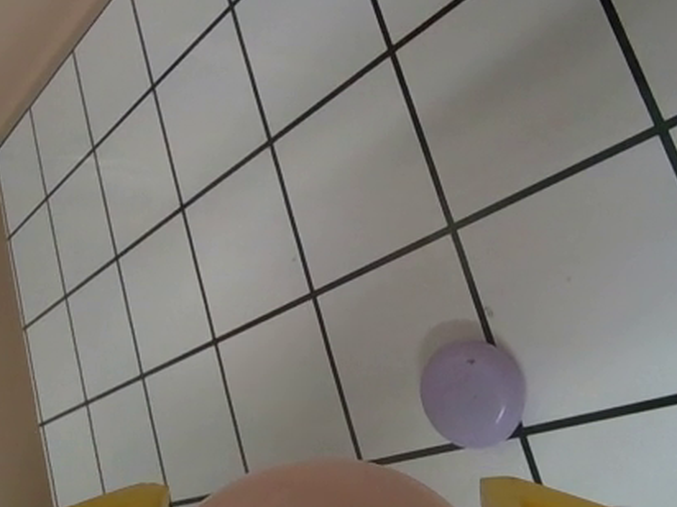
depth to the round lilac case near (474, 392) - 28.8 cm.
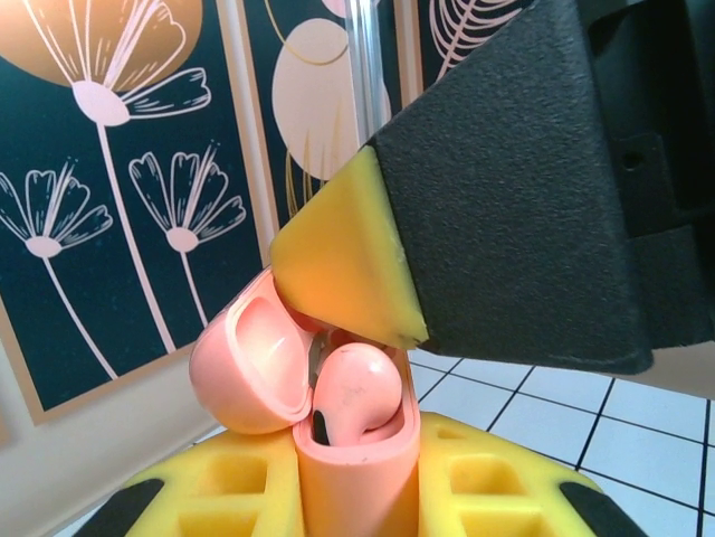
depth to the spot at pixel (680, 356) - 59.8 cm.
